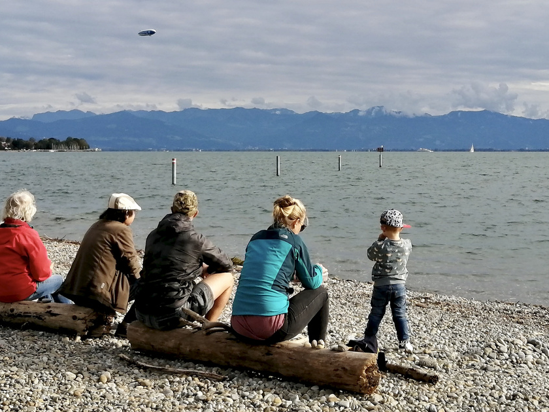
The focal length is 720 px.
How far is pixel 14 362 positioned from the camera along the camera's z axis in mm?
7173

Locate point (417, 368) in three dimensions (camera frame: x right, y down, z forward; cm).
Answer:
(152, 172, 787)

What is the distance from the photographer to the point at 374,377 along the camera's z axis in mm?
6524

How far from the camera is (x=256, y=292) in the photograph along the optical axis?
665 cm

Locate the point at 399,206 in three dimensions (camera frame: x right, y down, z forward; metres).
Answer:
(7.36, 0.04, 42.65)

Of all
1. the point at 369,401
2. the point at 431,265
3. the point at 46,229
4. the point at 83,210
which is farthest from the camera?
the point at 83,210

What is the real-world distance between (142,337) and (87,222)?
92.4 ft

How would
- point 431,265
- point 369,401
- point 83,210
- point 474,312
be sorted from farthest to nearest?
point 83,210 > point 431,265 > point 474,312 > point 369,401

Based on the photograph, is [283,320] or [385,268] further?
[385,268]

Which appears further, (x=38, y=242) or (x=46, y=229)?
(x=46, y=229)

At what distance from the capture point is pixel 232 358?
6.96 meters

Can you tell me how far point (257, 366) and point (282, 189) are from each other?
182ft

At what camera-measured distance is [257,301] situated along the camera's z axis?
664 centimetres

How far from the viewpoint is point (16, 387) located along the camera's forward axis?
6.46m

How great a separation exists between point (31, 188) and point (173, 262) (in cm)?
5855

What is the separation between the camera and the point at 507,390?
7.47 m

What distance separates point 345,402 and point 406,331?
97.4 inches

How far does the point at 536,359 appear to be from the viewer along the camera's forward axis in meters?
9.12

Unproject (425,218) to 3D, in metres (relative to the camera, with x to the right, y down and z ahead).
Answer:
(7.31, 0.60, 35.11)

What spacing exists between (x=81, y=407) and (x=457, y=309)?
9.63 m

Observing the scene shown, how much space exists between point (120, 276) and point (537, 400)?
179 inches

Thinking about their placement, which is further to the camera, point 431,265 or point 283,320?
point 431,265

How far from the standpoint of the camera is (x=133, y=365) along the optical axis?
717 cm
